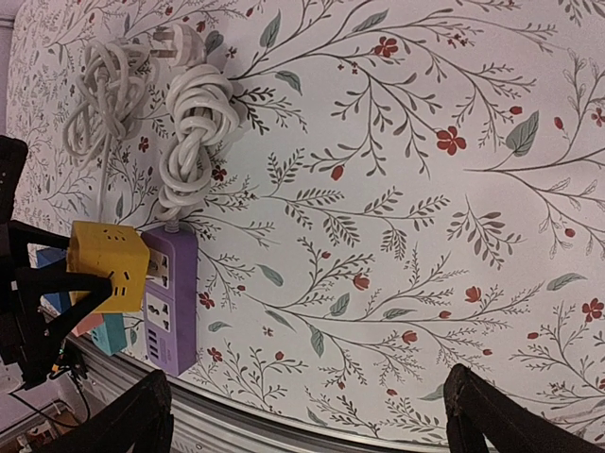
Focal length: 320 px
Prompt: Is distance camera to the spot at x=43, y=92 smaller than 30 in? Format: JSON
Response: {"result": true}

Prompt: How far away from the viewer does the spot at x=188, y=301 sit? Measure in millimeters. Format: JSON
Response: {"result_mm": 293}

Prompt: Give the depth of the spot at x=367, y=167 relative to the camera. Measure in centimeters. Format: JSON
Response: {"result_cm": 21.2}

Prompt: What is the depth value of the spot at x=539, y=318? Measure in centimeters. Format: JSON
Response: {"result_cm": 17.9}

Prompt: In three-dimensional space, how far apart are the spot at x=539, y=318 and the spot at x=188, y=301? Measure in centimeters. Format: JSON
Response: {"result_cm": 30.0}

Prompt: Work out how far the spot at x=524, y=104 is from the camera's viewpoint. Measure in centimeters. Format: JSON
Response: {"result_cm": 16.1}

